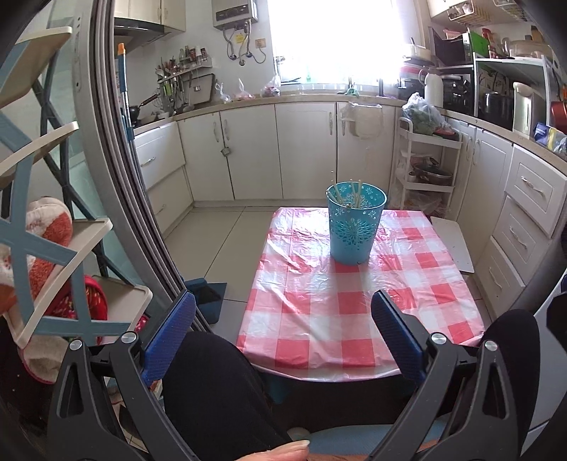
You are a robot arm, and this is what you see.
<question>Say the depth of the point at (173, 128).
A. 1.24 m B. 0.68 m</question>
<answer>A.</answer>
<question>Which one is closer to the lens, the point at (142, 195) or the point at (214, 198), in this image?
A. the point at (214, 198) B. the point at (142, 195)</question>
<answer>B.</answer>
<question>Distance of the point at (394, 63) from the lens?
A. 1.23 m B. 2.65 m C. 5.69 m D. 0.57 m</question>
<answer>A.</answer>
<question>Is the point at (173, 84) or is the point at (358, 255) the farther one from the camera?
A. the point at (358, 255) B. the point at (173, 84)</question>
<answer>B.</answer>
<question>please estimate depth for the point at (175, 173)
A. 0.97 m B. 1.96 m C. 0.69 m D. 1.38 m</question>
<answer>D.</answer>
